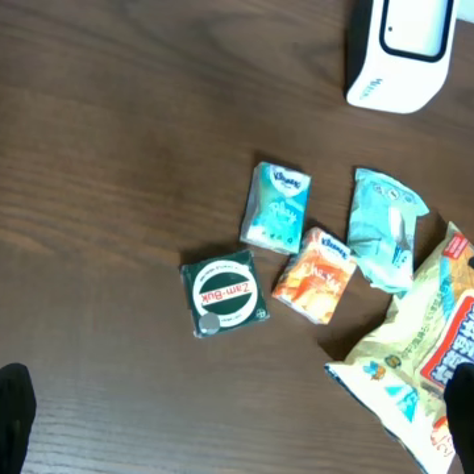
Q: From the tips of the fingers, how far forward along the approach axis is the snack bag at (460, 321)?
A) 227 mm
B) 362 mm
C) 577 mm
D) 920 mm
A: A
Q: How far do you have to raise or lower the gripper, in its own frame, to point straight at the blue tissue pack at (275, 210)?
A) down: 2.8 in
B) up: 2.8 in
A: A
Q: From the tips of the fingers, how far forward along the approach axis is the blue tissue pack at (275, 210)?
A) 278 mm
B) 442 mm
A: A
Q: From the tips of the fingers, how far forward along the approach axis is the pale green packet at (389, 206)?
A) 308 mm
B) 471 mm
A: A
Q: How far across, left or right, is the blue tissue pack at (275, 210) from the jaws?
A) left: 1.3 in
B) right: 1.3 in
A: B
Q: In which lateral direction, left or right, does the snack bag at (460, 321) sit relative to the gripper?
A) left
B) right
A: B
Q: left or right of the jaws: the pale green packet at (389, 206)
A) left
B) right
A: B
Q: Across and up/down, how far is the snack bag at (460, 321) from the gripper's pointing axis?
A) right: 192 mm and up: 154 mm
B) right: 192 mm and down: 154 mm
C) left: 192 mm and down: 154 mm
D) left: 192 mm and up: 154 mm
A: B
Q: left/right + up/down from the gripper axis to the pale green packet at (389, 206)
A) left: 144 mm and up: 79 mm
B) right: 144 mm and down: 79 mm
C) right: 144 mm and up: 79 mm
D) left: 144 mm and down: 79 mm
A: B
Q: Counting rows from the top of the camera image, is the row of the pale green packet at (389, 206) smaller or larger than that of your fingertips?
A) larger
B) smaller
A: B
